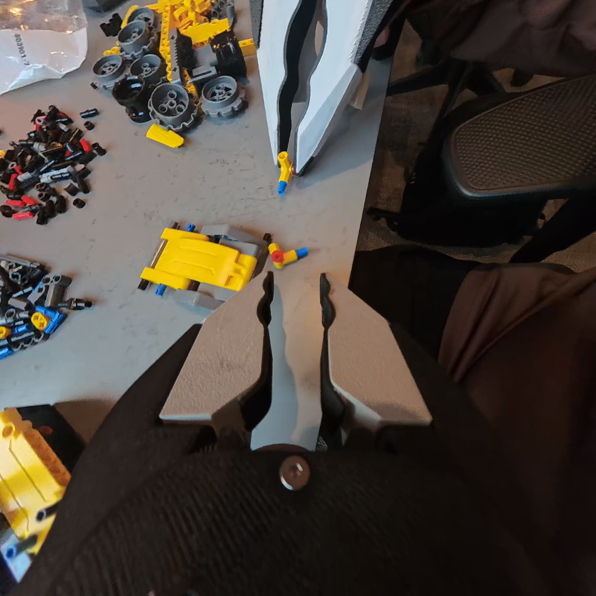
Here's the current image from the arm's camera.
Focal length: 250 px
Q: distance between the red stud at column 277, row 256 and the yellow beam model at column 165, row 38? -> Close to 25 cm.
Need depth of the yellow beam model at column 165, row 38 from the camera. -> Roughly 24 cm from the viewpoint.
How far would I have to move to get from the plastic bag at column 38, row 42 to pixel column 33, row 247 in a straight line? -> About 22 cm.
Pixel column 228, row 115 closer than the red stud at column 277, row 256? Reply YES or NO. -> NO
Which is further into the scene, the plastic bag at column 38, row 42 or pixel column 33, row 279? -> That would be the plastic bag at column 38, row 42.
